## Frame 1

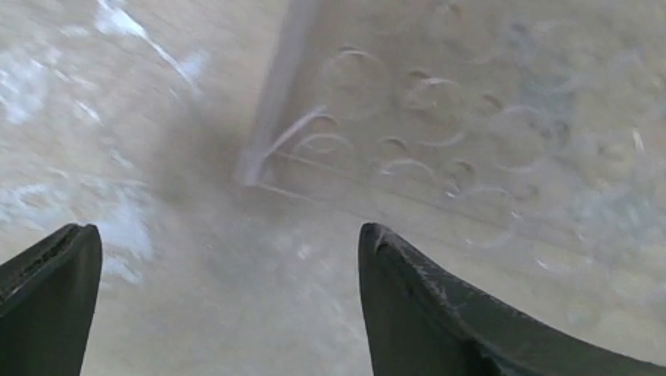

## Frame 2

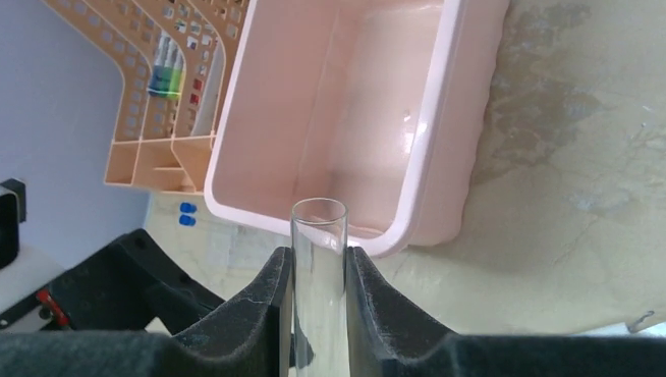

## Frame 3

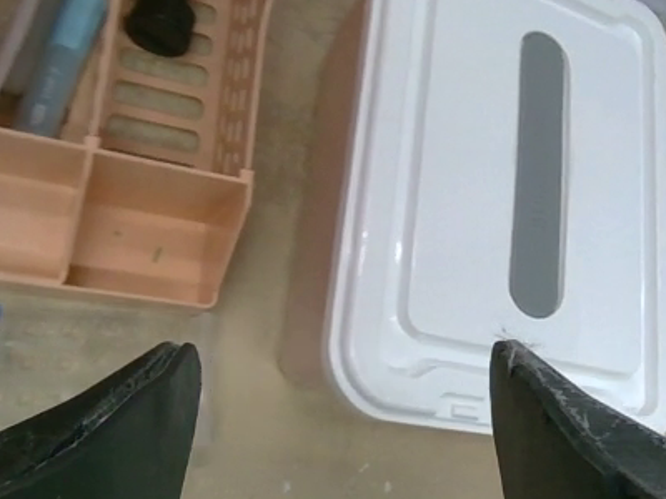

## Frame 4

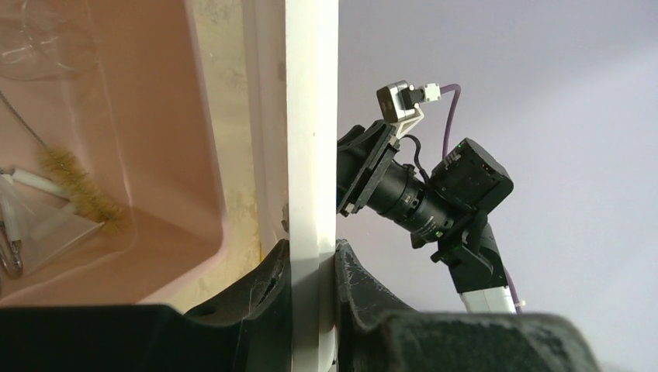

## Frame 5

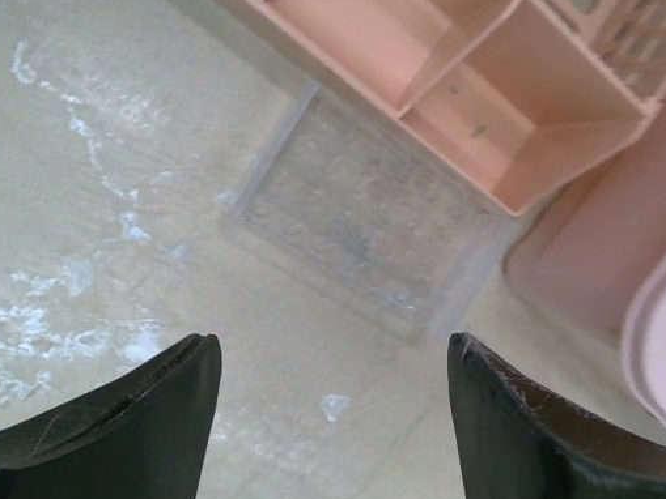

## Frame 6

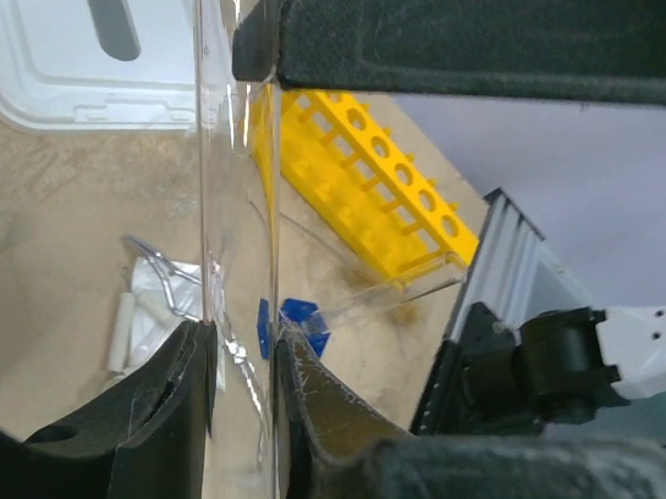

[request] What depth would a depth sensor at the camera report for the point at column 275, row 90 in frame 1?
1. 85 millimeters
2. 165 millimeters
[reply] 2. 165 millimeters
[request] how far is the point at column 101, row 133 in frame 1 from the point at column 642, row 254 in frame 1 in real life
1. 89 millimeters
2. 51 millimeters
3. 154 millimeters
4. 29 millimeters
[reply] 3. 154 millimeters
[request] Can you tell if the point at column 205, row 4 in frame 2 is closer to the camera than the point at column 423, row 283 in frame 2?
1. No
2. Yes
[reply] 1. No
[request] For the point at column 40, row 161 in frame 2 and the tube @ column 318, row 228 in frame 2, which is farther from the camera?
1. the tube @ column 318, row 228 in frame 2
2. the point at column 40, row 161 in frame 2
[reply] 2. the point at column 40, row 161 in frame 2
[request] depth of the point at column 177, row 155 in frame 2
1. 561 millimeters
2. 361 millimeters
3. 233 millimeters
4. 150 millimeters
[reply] 1. 561 millimeters
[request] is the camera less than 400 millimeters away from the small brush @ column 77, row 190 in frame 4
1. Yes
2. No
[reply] 1. Yes
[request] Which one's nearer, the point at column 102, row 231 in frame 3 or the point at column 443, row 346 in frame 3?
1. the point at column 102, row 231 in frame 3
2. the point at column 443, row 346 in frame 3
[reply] 2. the point at column 443, row 346 in frame 3
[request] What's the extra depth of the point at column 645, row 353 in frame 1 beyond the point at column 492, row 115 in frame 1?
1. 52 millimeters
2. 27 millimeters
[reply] 2. 27 millimeters
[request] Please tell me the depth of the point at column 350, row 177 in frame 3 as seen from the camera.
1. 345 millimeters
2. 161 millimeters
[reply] 1. 345 millimeters
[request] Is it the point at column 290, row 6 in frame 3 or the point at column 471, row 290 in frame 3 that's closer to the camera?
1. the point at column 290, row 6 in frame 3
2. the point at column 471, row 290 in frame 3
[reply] 2. the point at column 471, row 290 in frame 3
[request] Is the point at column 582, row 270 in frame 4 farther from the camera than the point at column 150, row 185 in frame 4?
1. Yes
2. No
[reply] 1. Yes
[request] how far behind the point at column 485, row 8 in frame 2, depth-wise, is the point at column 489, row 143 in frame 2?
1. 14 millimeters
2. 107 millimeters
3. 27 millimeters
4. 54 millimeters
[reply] 4. 54 millimeters
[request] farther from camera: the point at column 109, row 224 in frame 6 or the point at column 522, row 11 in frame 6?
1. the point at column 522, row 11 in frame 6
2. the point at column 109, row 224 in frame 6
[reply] 2. the point at column 109, row 224 in frame 6
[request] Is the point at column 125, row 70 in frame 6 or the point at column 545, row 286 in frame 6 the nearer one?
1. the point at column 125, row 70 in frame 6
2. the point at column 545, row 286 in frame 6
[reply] 1. the point at column 125, row 70 in frame 6
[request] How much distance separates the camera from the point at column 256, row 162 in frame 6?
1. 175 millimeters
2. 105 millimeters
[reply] 2. 105 millimeters
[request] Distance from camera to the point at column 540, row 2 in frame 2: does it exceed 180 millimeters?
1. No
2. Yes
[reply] 2. Yes
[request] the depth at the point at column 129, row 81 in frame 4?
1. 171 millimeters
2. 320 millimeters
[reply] 2. 320 millimeters
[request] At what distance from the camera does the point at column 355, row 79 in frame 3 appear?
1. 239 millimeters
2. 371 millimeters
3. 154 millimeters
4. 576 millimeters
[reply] 2. 371 millimeters
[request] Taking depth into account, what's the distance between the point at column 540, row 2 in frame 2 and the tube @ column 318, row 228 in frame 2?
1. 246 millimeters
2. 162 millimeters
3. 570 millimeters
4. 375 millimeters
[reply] 4. 375 millimeters
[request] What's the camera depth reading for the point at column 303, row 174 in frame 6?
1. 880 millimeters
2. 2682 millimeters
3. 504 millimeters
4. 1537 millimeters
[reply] 3. 504 millimeters
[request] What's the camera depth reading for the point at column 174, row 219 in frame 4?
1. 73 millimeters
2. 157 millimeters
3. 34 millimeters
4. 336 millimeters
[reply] 4. 336 millimeters
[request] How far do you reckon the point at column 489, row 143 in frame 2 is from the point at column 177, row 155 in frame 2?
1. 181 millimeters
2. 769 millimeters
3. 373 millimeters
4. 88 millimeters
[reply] 3. 373 millimeters
